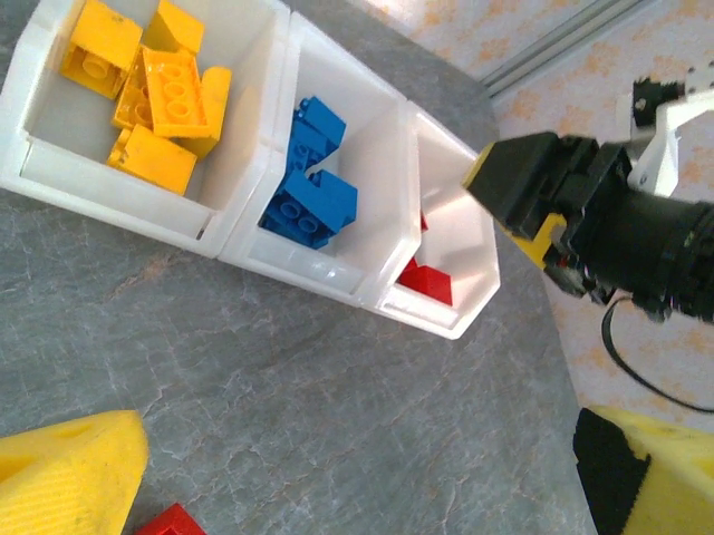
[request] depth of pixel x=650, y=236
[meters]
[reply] Somewhere near 0.222 meters.
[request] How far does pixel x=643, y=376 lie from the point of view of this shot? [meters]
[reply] 0.587 meters.
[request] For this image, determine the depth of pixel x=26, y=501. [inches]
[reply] 2.5 inches or so.
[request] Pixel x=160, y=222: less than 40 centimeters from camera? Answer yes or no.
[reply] yes
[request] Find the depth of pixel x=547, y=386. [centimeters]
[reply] I'd estimate 56.1 centimeters.
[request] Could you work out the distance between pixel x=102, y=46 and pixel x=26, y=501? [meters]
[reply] Close to 0.269 meters.
